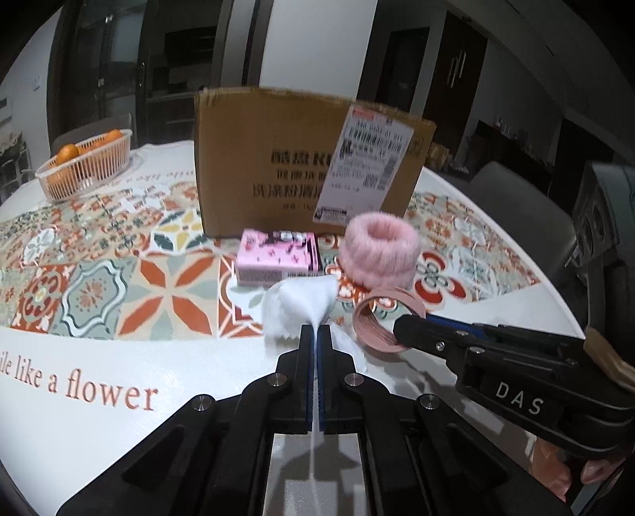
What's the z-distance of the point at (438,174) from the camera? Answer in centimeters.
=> About 210.2 cm.
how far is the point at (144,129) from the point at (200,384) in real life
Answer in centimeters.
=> About 168.6 cm.
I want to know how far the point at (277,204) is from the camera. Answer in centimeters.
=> About 23.3 cm.
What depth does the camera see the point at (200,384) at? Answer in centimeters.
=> About 13.6 cm.
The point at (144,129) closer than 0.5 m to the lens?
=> No.
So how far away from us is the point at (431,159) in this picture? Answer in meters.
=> About 2.131 m.
